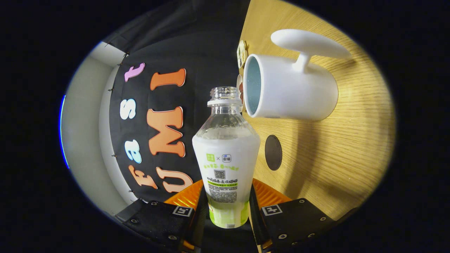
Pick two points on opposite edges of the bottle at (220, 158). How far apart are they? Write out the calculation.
Physical span ≈ 5.1 cm
Edge pixels: (198, 164), (258, 149)
Span in pixels = sqrt((258 - 198)^2 + (164 - 149)^2) = 62 px
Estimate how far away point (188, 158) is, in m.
0.701
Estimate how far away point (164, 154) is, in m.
0.700
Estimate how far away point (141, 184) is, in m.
0.764
